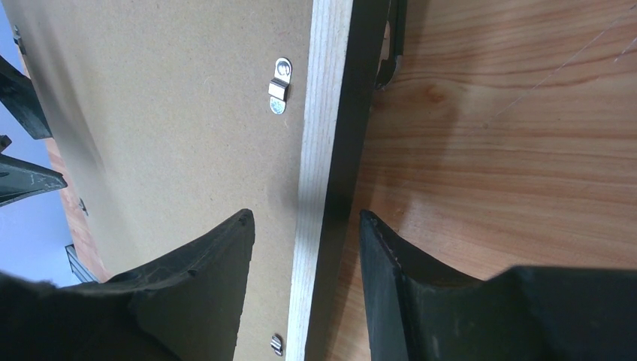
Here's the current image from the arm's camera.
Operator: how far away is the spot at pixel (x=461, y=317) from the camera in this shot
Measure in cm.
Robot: 4.3
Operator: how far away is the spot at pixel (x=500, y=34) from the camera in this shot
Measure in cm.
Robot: 12.1
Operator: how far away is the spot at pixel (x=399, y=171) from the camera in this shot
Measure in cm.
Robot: 16.3
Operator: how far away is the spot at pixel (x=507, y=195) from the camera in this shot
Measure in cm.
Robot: 13.3
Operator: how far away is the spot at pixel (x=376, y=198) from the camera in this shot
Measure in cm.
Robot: 17.5
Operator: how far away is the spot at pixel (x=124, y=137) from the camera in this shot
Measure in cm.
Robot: 25.7
